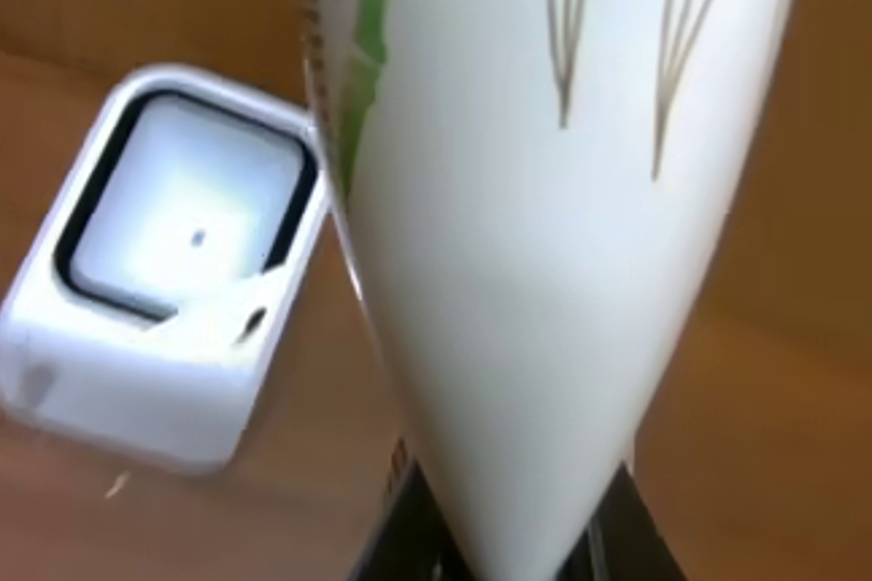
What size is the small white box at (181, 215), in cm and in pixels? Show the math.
Real size ≈ 14.1 cm
Edge pixels: (94, 441), (232, 85)
Size in the image = sqrt((232 - 94)^2 + (441 - 85)^2) = 382 px
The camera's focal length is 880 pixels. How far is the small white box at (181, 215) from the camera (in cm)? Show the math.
Depth = focal length * real size / size in the image = 880 * 14.1 / 382 = 32.5 cm
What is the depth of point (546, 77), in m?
0.061
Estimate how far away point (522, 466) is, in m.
0.071
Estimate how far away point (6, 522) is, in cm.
30.3
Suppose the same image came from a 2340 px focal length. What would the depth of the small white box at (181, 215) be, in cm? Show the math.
Depth = focal length * real size / size in the image = 2340 * 14.1 / 382 = 86.4 cm
